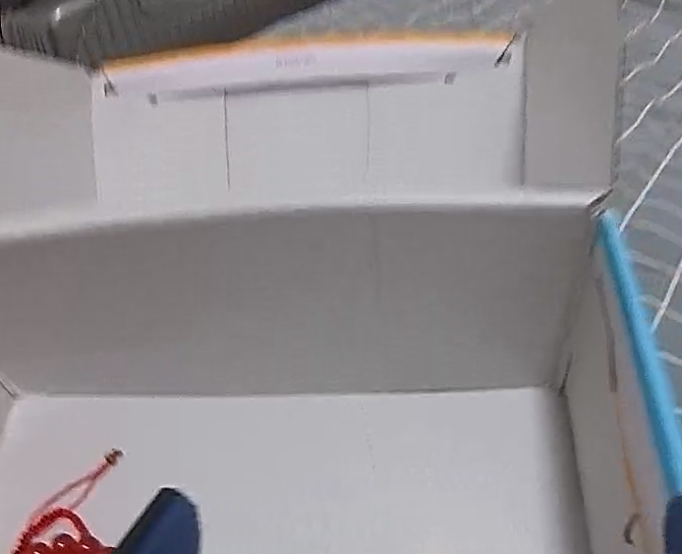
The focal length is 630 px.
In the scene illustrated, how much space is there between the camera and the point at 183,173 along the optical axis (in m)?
0.482

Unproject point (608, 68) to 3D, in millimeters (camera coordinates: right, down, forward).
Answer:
(104, -86, 226)

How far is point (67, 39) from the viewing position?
2.087 feet

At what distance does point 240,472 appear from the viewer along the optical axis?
29.8 centimetres

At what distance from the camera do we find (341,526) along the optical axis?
0.271 metres

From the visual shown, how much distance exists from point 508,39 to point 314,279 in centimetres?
28.4

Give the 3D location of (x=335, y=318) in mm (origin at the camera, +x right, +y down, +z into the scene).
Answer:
(-3, 19, 284)

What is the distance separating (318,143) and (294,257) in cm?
22.5

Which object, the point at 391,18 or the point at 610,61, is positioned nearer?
the point at 610,61

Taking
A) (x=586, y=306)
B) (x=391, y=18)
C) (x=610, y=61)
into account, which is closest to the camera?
(x=610, y=61)

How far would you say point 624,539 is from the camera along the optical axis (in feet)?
0.624

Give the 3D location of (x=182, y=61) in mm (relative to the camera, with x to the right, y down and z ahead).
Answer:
(-129, -171, 469)

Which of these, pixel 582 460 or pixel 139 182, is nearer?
pixel 582 460

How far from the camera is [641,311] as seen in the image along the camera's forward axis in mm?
189

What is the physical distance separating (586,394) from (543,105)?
20.7 cm

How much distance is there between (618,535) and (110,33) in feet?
2.359

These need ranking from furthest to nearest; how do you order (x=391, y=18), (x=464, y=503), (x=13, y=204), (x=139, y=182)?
(x=391, y=18) > (x=139, y=182) > (x=13, y=204) > (x=464, y=503)

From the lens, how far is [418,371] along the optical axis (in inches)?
12.04

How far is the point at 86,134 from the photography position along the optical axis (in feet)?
1.555

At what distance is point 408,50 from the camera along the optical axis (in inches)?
17.59

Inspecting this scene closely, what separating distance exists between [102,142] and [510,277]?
371 mm

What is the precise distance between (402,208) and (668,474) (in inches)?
5.43
